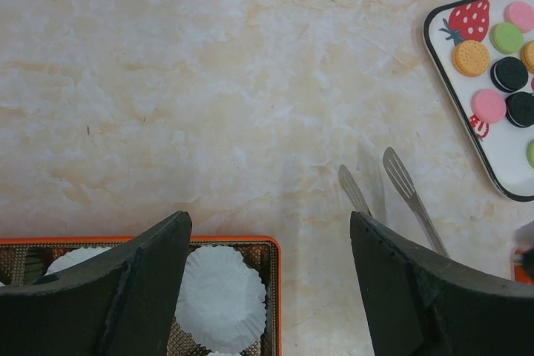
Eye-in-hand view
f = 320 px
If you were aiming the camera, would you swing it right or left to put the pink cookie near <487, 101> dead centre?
right
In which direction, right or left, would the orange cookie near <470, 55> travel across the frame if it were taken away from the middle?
right
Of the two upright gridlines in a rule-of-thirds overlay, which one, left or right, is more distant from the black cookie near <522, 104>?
left
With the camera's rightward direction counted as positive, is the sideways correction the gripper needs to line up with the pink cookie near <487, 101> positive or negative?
positive
